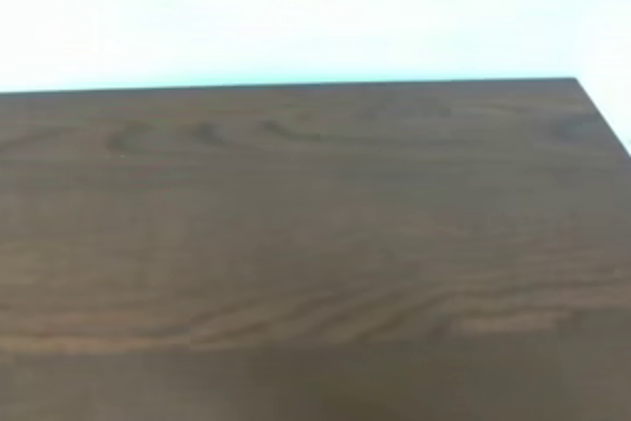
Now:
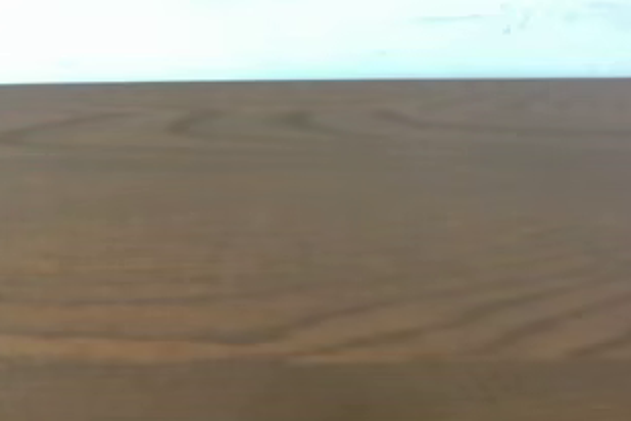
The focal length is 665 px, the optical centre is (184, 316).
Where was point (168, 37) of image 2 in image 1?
[104, 53]
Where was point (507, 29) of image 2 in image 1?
[369, 45]
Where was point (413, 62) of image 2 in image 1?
[298, 69]
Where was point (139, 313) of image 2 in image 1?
[95, 317]
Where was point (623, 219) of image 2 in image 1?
[417, 227]
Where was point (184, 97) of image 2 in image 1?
[119, 107]
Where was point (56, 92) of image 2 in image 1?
[16, 103]
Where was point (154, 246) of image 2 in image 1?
[102, 260]
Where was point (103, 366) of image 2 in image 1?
[75, 357]
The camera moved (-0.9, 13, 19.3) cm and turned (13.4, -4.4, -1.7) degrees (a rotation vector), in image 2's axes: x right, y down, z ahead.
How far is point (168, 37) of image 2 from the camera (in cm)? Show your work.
Same point in image 1: (104, 53)
Lens distortion: small
With the camera's turn undone = (104, 53) rotated by (-13.4, 4.4, 1.7) degrees = (164, 220)
Disparity in y = 220 − 37 = 183 px
Pixels from centre = 220 − 316 = -96 px
Depth = (focal length × move down − pixels from centre × move ahead) / disparity = (665 × 13 − (-96) × 19.3) / 183 = (8645 − (-1852.8)) / 183 = 10497.8 / 183 = 57.4 cm
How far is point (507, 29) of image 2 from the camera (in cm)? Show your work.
Same point in image 1: (369, 45)
Lens distortion: small
With the camera's turn undone = (369, 45) rotated by (-13.4, 4.4, 1.7) degrees = (417, 215)
Disparity in y = 215 − 29 = 186 px
Pixels from centre = 215 − 316 = -101 px
Depth = (focal length × move down − pixels from centre × move ahead) / disparity = (665 × 13 − (-101) × 19.3) / 186 = (8645 − (-1949.3)) / 186 = 10594.3 / 186 = 57.0 cm
